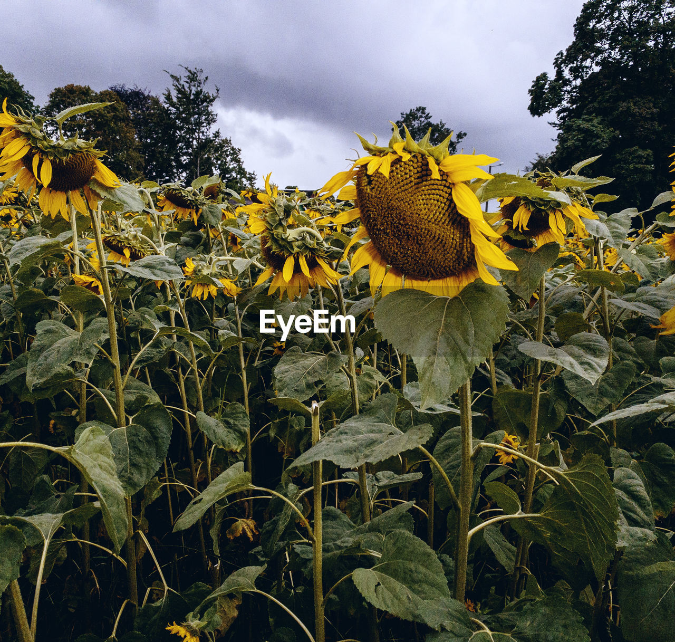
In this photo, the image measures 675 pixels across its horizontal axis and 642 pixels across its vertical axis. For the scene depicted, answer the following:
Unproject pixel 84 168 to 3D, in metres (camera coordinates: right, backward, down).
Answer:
(-0.82, -1.47, -0.49)

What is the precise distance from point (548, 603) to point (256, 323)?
174 cm

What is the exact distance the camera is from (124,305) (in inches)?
91.7

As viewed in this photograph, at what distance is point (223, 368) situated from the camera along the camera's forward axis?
2.08m

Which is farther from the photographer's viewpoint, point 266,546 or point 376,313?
point 266,546

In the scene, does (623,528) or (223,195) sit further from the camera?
(223,195)

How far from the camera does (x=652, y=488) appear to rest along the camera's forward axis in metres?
1.20

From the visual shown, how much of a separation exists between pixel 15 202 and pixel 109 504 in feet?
13.2

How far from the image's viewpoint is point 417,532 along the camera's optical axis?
198 centimetres

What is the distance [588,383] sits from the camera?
1.27 meters

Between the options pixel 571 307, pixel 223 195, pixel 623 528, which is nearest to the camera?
pixel 623 528

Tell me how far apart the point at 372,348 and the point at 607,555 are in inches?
68.3

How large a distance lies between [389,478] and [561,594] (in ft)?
1.80

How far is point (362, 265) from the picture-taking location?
42.7 inches

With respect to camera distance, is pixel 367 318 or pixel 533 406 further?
pixel 367 318

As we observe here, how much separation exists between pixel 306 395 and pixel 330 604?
22.9 inches

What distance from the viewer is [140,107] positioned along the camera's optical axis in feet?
146

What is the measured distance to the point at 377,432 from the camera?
36.1 inches

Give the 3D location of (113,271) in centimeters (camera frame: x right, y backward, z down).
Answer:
(-105, -212, -23)

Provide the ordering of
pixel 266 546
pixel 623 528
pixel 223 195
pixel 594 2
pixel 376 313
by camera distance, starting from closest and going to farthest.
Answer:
pixel 376 313 < pixel 623 528 < pixel 266 546 < pixel 223 195 < pixel 594 2

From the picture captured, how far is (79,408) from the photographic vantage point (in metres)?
1.71

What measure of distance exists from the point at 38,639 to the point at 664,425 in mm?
2325

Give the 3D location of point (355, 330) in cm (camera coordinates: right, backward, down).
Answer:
(7, -163, 3)
